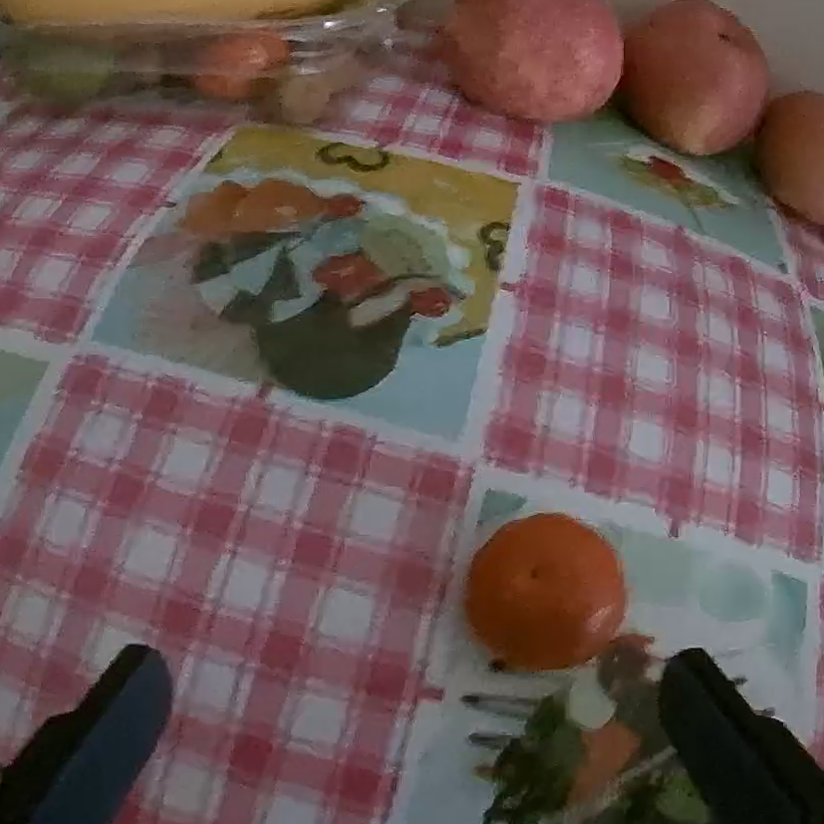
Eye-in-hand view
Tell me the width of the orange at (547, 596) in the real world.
roughly 3.6 cm
